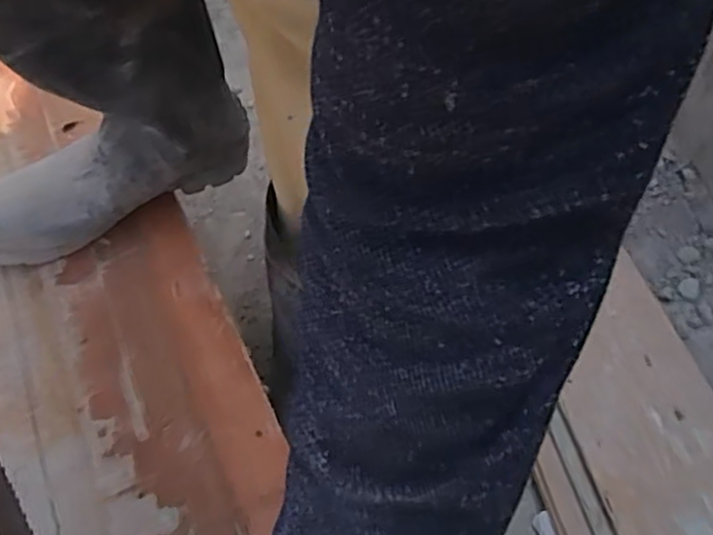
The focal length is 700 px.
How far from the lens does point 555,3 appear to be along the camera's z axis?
12.9 cm

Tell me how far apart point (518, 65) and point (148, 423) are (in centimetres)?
42.5

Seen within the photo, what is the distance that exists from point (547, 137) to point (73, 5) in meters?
0.421

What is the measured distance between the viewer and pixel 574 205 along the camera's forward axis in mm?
161

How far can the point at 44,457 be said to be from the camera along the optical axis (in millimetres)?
472

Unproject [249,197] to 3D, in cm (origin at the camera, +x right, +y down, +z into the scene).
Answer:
(-14.3, -9.6, 93.7)

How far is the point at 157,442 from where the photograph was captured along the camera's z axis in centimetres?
48.5

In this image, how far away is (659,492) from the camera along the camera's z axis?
2.020ft

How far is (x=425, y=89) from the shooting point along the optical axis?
14.0cm

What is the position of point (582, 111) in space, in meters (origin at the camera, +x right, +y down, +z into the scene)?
(0.047, -0.033, 0.147)

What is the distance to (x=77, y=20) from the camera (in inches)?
18.63

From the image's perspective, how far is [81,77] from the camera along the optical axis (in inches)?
19.45

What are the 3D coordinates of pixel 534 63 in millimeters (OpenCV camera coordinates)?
(35, -40, 137)

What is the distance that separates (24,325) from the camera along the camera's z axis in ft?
1.833

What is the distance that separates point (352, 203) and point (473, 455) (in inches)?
3.11

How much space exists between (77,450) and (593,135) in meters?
0.432

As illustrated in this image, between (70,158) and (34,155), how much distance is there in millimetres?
114

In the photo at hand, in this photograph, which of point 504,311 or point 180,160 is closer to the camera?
point 504,311
